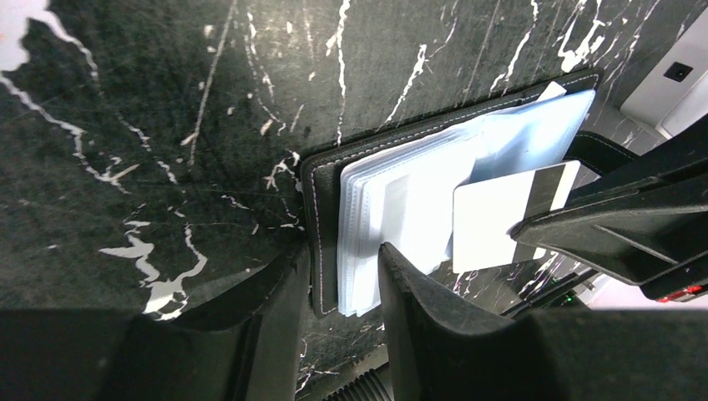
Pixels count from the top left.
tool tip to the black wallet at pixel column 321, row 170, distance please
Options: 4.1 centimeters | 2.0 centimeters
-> 4.1 centimeters
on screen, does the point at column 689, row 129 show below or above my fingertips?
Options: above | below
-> above
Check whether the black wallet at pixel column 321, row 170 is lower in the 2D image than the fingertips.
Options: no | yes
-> no
